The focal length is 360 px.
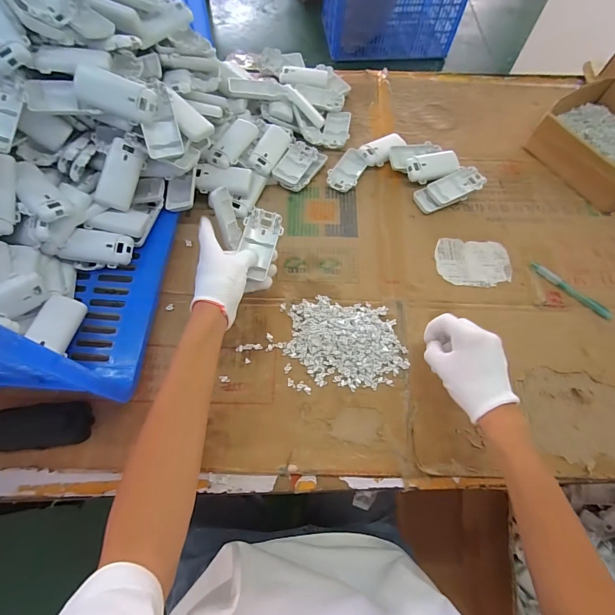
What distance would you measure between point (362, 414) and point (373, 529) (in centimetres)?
19.5

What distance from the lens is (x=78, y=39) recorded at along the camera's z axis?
1.492ft

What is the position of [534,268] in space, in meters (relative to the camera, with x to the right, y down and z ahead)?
(0.347, -0.059, 0.556)

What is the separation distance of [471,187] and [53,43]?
2.017 ft

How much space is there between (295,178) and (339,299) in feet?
0.709

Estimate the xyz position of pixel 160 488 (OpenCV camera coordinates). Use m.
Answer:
(-0.140, 0.173, 0.346)

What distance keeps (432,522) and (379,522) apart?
1.142 ft

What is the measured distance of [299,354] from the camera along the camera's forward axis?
1.635 ft

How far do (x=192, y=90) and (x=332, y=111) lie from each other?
0.257 meters

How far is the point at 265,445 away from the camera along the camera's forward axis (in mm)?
457

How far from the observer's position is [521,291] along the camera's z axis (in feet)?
1.800

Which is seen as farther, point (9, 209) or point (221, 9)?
point (221, 9)

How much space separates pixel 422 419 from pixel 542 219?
1.283ft

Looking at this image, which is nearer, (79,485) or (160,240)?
(79,485)

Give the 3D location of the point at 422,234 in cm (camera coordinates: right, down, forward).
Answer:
(18.4, -11.6, 58.1)

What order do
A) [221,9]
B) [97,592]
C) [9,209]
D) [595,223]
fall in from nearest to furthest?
[97,592], [9,209], [595,223], [221,9]

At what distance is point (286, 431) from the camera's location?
463 millimetres

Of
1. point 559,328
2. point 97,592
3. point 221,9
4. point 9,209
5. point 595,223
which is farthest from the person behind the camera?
point 221,9

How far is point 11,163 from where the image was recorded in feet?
1.418

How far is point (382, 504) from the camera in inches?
21.79

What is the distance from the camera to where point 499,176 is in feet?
2.057

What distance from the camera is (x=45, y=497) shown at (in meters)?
0.429
